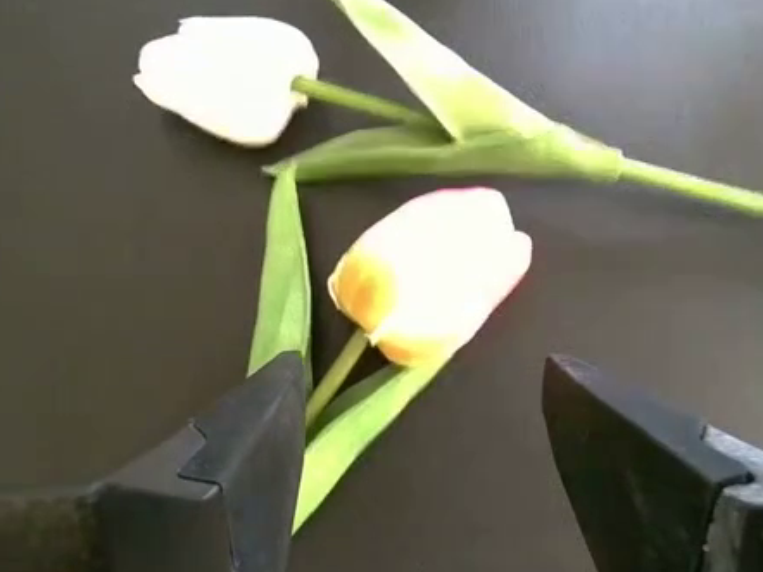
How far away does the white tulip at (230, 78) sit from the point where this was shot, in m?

0.147 m

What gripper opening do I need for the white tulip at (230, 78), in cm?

4.4 cm

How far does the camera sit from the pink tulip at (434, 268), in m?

0.126 m

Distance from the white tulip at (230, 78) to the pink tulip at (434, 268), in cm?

7.5 cm

